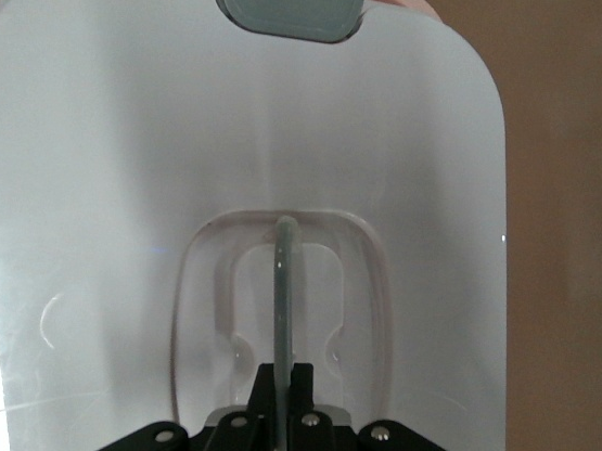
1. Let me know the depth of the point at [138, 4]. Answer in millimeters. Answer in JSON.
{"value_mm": 185}
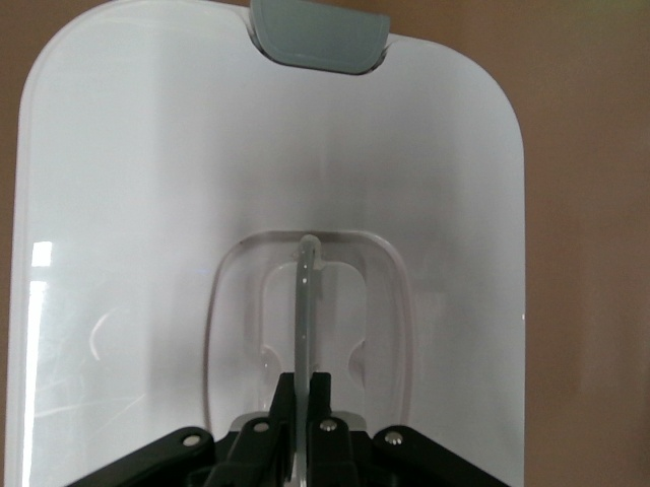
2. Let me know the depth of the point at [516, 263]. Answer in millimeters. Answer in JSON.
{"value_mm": 239}
